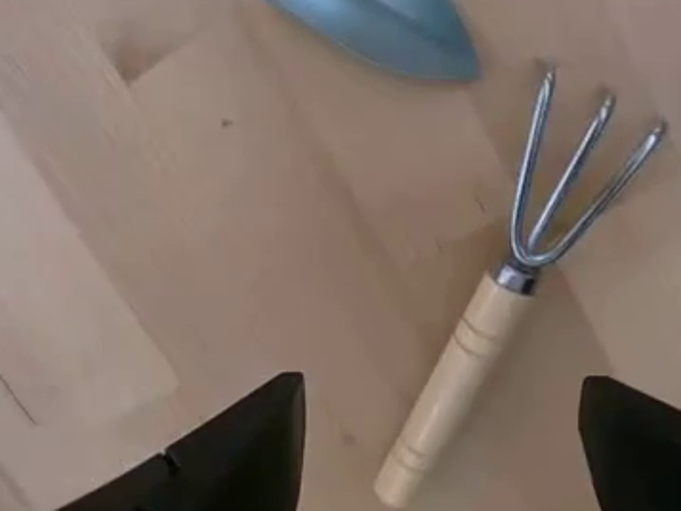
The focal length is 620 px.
Q1. What lateral offset do the fingertips have to make up to be aligned with the trowel at (367, 2) in centimetres?
A1. Left: 1.8 cm

Q2. By how much should the gripper move forward to bring its tips level with the trowel at (367, 2) in centimetres?
A2. Around 10.3 cm

